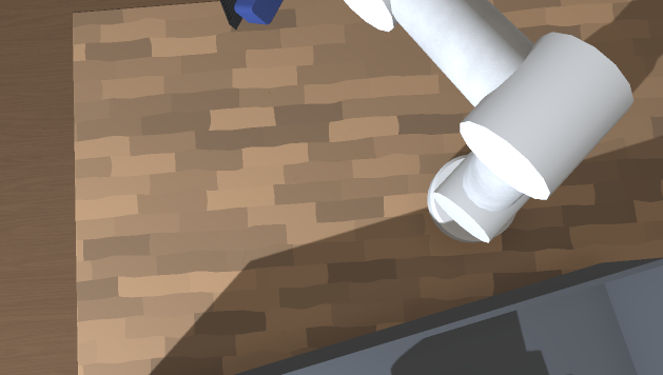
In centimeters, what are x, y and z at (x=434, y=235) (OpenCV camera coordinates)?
(12.4, 5.8, 82.7)

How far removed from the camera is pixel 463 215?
708 millimetres

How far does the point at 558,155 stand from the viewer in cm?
44.0

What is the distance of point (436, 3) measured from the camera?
1.677 ft

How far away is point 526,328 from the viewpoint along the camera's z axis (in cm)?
80.7

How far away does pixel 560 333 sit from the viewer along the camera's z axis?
805 millimetres

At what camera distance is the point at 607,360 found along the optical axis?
0.800 metres

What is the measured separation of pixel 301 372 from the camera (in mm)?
641

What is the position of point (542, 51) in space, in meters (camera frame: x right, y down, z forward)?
(0.141, -0.091, 0.460)

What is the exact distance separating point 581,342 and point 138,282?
0.530 metres

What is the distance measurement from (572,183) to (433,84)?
0.678ft

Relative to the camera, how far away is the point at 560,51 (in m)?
0.450

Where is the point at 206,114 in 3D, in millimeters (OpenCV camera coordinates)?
(-157, -92, 853)

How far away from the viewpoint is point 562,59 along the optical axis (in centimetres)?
44.7

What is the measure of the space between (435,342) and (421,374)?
0.040 m
